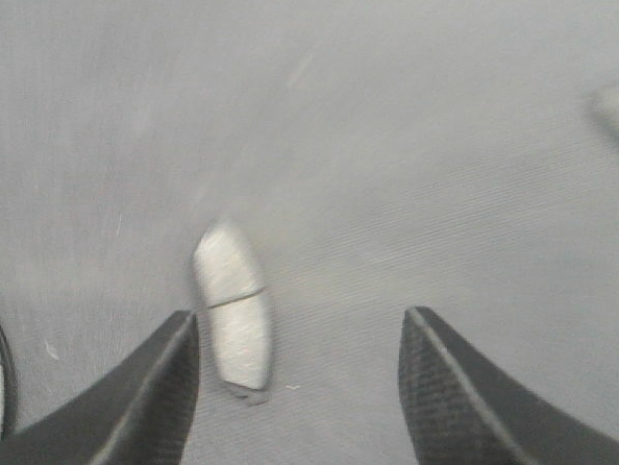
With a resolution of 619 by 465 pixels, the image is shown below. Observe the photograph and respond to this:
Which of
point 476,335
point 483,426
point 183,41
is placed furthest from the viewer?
point 183,41

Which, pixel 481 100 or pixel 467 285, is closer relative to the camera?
pixel 467 285

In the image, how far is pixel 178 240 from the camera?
354mm

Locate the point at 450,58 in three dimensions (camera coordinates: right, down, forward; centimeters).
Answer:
(12.0, -14.8, 43.7)

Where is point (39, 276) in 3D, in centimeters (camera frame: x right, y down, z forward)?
(-17.6, 2.9, 33.6)

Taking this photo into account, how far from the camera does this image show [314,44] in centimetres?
42.8

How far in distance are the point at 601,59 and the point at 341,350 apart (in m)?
0.347

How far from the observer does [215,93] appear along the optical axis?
0.400 meters

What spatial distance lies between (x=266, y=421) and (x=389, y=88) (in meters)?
0.271

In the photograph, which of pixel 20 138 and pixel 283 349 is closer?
pixel 283 349

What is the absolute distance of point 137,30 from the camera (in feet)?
1.357

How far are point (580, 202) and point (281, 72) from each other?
0.833 feet

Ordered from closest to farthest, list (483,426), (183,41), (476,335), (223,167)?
(483,426) < (476,335) < (223,167) < (183,41)

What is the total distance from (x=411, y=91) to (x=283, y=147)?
0.391 feet

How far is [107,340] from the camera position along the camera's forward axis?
0.327 metres

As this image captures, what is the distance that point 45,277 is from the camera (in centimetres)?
33.6

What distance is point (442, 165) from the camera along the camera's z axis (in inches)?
15.65

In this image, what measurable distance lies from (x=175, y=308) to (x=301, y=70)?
214mm

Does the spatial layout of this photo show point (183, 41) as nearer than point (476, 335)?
No

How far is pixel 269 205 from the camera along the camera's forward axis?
1.216ft

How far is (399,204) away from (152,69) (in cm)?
22.0

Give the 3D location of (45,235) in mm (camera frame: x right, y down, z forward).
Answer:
(-178, 2, 346)

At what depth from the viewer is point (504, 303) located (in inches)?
14.34
